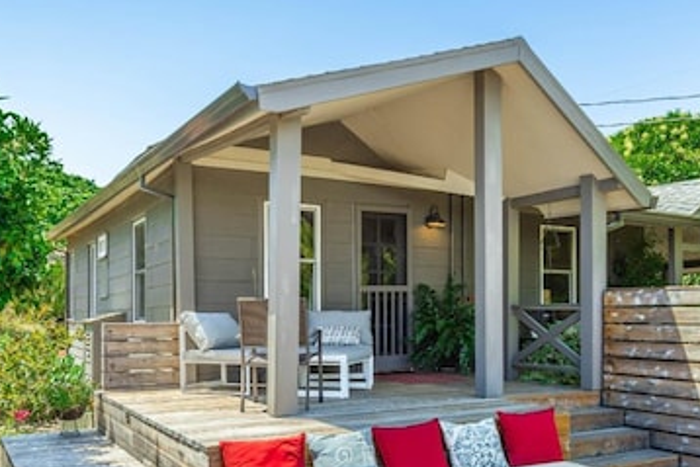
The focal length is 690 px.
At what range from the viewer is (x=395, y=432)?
4219 millimetres

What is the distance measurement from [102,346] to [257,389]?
5.41 ft

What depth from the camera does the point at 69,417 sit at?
8.49m

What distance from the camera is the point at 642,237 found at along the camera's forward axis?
1085cm

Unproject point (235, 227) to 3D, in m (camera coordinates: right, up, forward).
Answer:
(-1.16, 0.05, 7.11)

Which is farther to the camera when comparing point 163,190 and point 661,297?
point 163,190

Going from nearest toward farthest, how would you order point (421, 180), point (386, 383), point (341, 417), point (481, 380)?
point (341, 417)
point (481, 380)
point (386, 383)
point (421, 180)

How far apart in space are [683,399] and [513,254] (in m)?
2.76

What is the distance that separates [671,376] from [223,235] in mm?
4360

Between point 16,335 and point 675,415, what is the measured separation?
8.04m

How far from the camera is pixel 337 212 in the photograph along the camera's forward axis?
7717 mm

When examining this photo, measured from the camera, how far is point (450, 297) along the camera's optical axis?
8.22 metres

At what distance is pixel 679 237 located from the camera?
32.9 feet

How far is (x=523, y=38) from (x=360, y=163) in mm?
2622

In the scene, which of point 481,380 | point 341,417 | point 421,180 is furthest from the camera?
point 421,180

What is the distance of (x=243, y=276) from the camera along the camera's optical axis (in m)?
7.11

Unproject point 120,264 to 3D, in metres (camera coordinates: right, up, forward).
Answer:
(-3.22, -0.45, 9.82)

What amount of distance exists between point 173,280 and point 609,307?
4201mm

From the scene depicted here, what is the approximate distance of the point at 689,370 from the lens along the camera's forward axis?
536cm

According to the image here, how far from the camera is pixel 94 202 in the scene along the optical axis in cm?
946

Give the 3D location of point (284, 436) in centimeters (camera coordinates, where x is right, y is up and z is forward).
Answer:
(-39, -122, 407)

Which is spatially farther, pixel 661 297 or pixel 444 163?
pixel 444 163
